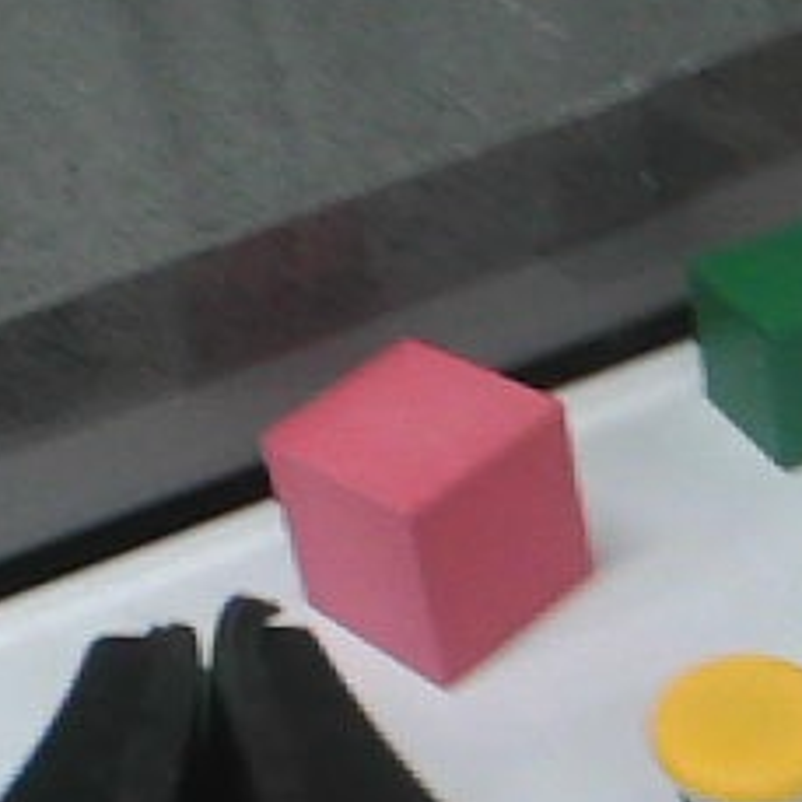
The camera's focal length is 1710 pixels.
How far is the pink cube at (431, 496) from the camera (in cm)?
47.8
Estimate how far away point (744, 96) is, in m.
0.54
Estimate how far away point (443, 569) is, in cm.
45.6
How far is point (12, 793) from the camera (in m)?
0.10
